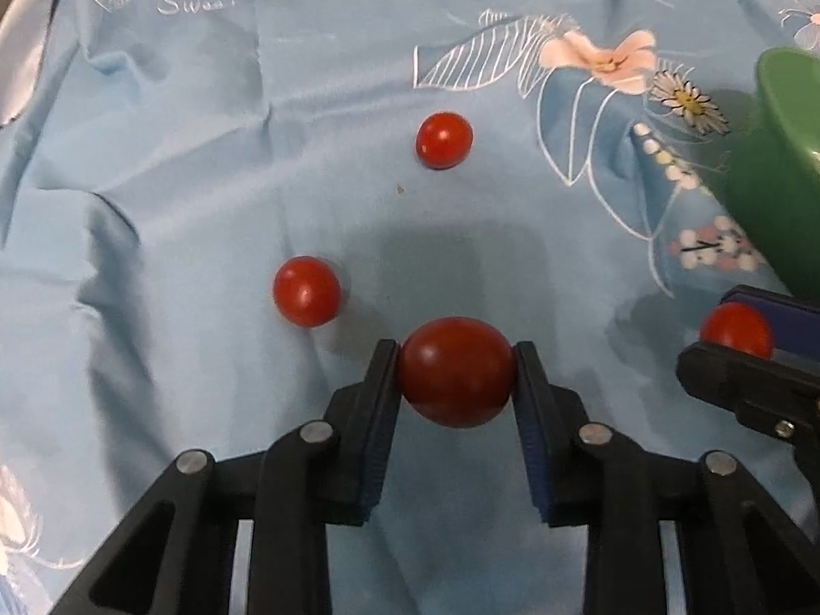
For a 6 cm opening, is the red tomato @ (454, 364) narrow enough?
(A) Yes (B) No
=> (A) Yes
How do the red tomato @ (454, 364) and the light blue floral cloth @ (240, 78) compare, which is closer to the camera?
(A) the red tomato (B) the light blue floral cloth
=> (A) the red tomato
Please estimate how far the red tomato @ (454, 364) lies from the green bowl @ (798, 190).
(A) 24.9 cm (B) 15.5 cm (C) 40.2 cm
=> (B) 15.5 cm
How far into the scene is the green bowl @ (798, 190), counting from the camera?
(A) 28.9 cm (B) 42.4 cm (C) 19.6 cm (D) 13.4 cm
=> (D) 13.4 cm
